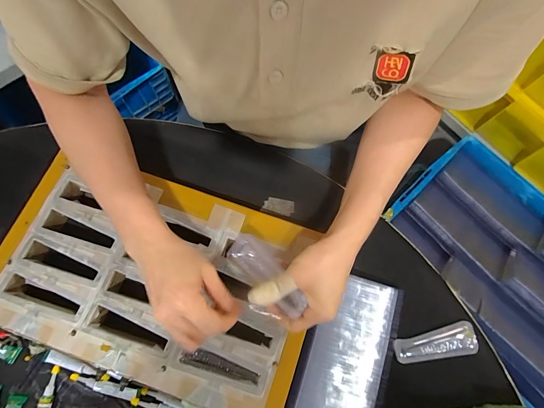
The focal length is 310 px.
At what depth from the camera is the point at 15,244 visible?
15.20 inches

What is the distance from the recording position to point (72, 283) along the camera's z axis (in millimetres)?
370

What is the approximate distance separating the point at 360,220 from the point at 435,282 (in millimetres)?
197

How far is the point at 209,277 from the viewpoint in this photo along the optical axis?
1.013 ft

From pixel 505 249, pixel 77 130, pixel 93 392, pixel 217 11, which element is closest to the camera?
pixel 217 11

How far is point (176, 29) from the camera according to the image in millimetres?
225

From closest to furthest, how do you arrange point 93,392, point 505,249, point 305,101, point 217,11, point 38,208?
1. point 217,11
2. point 305,101
3. point 93,392
4. point 38,208
5. point 505,249

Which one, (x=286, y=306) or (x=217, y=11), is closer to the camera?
(x=217, y=11)

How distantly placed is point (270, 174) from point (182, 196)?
13.4cm

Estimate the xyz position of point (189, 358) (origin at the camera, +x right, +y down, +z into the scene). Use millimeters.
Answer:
(-93, 175, 346)

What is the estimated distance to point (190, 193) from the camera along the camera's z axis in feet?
1.336

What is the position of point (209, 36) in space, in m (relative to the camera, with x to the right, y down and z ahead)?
(-0.045, -0.122, 0.226)

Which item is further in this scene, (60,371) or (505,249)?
(505,249)

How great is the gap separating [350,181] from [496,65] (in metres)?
0.160

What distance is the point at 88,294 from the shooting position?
366 millimetres

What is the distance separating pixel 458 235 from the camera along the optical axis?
0.606 m

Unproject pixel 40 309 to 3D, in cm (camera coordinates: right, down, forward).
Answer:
(-27.0, 12.3, 36.0)

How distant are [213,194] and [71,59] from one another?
0.203 meters

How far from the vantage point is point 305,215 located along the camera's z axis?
17.19 inches

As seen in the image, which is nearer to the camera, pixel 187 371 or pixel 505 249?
pixel 187 371

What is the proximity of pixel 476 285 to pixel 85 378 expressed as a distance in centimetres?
62.0

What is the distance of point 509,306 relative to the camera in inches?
21.77

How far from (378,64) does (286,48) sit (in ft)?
0.233
